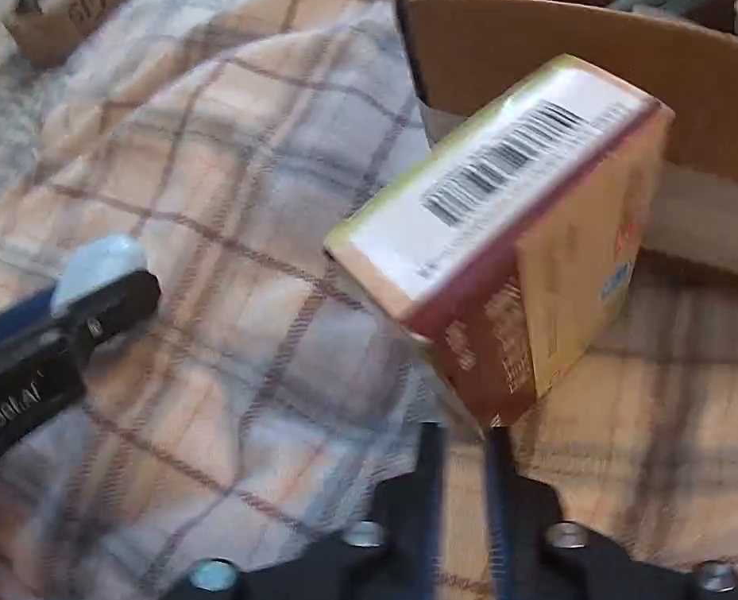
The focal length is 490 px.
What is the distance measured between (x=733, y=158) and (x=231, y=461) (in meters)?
0.18

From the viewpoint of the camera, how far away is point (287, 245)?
202mm

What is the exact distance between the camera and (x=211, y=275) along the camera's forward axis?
196mm

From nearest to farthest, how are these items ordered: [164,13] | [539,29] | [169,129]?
[539,29] < [169,129] < [164,13]

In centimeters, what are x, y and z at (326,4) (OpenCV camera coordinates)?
(-3.4, -17.8, 26.0)

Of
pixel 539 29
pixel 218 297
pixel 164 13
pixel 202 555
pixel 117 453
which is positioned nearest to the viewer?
pixel 539 29

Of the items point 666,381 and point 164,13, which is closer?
point 666,381

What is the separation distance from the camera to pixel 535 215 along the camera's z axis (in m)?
0.08

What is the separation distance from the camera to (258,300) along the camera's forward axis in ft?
0.64

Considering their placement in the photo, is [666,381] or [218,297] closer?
[666,381]

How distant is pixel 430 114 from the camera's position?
0.14 m

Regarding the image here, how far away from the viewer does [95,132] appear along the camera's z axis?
24.7 centimetres

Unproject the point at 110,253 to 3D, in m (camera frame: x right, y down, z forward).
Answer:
(-0.103, -0.018, 0.175)

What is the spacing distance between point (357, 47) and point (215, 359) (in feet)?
0.55

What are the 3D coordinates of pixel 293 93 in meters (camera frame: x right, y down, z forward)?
(-0.040, -0.101, 0.225)

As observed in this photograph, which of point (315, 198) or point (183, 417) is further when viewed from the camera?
point (315, 198)

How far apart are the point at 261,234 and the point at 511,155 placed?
134 millimetres

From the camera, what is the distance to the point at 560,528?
74 mm

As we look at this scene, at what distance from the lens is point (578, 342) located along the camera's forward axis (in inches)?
5.66

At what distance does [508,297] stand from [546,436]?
82mm

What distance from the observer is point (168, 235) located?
198 millimetres

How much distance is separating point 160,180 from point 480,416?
0.18 m

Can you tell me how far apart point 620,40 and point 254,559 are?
0.18 metres
